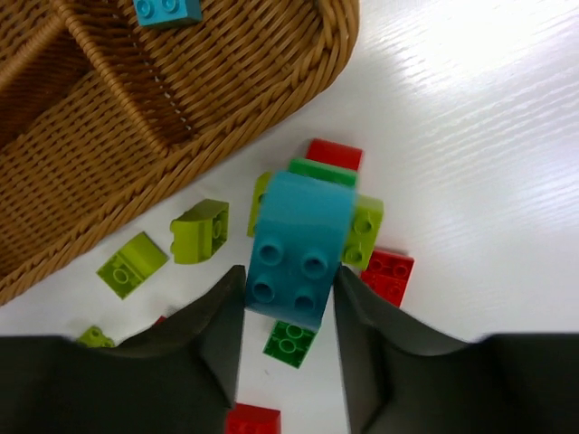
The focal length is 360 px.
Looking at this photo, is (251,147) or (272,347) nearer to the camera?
(251,147)

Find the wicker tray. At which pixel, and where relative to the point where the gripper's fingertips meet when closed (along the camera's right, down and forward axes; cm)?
[226, 81], offset (-4.2, -11.1, 7.7)

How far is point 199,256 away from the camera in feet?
0.79

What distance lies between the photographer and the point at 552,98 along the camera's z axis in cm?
19.9

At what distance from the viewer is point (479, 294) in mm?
249

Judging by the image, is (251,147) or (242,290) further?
(251,147)

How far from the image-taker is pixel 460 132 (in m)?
0.21

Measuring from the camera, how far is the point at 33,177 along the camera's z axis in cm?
28.3

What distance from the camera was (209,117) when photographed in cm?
23.7

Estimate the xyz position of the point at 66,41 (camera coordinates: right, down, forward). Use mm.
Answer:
(-128, -100, 196)

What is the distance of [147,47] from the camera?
0.23 meters

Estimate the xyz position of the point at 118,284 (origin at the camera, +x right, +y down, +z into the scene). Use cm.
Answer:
(-14.6, 5.2, 28.9)

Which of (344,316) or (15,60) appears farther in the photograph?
(15,60)

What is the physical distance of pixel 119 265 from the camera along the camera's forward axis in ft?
0.93

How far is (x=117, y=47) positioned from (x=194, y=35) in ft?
0.15

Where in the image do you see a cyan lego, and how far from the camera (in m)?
(294,242), 0.127 m

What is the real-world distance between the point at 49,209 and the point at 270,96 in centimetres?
23.2

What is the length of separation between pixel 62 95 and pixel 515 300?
1.152 ft

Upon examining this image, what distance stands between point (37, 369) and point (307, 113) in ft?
0.71
